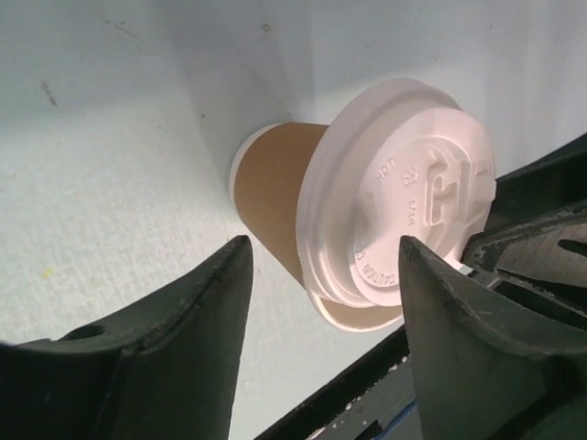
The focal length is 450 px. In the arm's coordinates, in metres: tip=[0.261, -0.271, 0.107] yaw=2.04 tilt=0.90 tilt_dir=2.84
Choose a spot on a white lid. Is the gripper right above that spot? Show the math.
White lid: at (399, 180)
Where the gripper would land: (324, 245)
Offset right in the image ≈ 0.025 m
Offset up in the image ≈ 0.020 m
Image right, in the arm's axes = (cos(yaw), sin(yaw)) = (cos(2.04), sin(2.04)) = (-0.452, 0.892)
Image up, in the arm's axes = (-sin(yaw), cos(yaw)) = (-0.892, -0.452)
Move = offset right × image right + offset up × image up = 0.025 × (-0.452, 0.892) + 0.020 × (-0.892, -0.452) = (-0.029, 0.013) m
Goal = tip + move = (0.261, -0.271) + (-0.029, 0.013) = (0.232, -0.258) m
Length of the move = √((-0.029)² + 0.013²) = 0.032 m
Lined up (within 0.02 m)? 0.032 ≥ 0.02, so no
